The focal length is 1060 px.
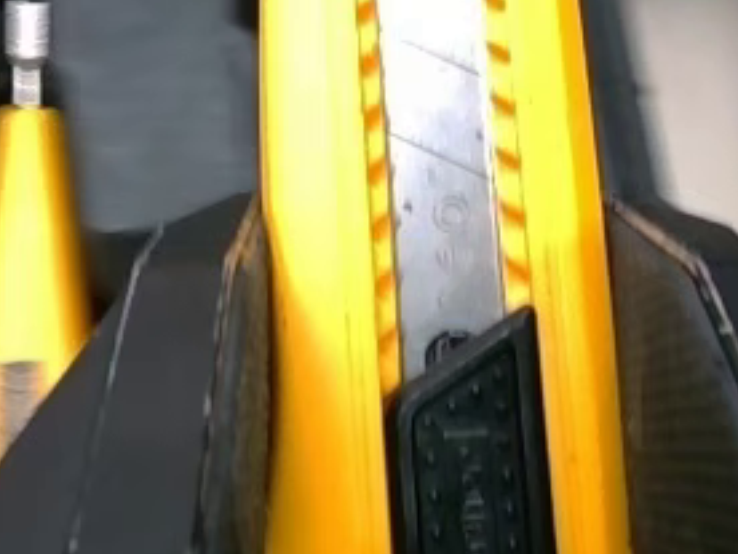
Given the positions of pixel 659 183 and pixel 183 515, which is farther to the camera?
pixel 659 183

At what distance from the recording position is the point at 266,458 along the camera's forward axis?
0.085 metres

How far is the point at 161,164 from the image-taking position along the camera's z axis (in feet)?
0.408

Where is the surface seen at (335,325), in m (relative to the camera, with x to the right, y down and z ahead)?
(-0.003, 0.004, 0.086)

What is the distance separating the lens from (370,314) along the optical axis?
86mm

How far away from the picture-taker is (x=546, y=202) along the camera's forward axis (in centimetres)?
8.9

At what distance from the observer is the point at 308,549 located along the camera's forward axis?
8.5 cm

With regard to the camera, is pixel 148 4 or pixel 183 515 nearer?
pixel 183 515

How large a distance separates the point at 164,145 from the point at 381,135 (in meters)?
0.042

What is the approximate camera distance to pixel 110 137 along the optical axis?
12.7 cm

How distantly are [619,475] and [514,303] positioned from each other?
0.64 inches

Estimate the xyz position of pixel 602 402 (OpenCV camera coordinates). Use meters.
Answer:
(0.019, 0.010, 0.086)

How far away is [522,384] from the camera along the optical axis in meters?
0.086

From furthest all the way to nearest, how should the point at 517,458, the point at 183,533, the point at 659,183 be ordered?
the point at 659,183
the point at 517,458
the point at 183,533

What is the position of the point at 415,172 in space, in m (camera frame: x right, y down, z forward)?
(0.004, -0.009, 0.093)

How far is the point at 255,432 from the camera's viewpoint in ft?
0.263

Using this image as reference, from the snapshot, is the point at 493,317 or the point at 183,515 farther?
the point at 493,317

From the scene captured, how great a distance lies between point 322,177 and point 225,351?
2.4 centimetres

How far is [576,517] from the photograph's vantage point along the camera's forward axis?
8.4 cm

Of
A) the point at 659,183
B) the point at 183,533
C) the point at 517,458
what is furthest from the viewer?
the point at 659,183

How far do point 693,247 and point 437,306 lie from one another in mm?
23

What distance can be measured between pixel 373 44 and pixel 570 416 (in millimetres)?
37
